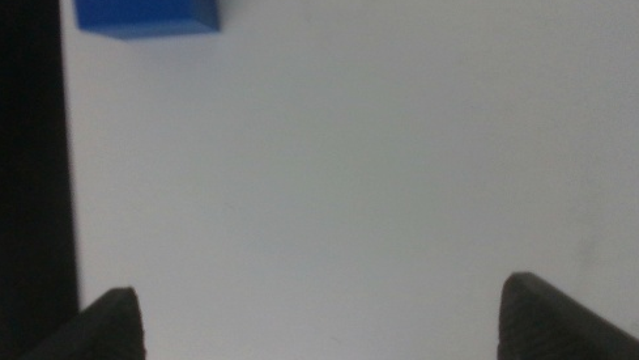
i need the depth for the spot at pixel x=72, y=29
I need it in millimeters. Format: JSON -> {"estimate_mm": 297}
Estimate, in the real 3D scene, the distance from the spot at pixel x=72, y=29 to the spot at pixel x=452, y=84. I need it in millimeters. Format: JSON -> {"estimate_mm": 192}
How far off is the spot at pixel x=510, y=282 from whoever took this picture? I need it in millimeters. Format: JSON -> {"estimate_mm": 117}
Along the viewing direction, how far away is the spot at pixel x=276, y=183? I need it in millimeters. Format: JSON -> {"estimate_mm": 307}
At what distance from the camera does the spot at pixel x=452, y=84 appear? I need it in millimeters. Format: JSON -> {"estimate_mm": 291}
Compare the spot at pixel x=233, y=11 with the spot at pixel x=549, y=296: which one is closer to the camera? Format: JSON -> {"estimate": "spot at pixel x=549, y=296"}
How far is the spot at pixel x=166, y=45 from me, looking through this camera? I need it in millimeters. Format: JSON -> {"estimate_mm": 298}
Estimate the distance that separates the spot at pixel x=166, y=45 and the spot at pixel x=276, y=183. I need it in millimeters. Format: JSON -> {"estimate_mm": 90}
